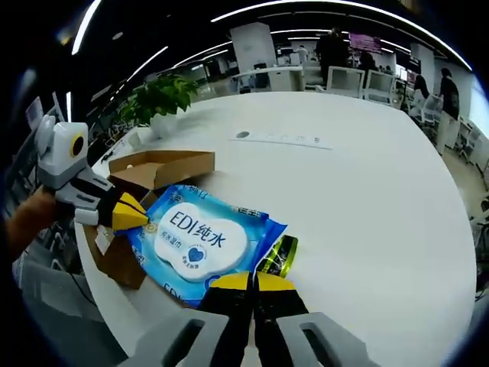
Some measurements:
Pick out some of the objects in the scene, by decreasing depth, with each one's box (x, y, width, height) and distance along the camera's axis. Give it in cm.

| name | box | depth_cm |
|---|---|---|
| white office chair | [303, 61, 20, 28] | 209.8 |
| white office chair | [316, 67, 48, 32] | 123.3 |
| green potted plant | [118, 74, 80, 64] | 49.6 |
| brown cardboard box | [84, 151, 131, 138] | 29.0 |

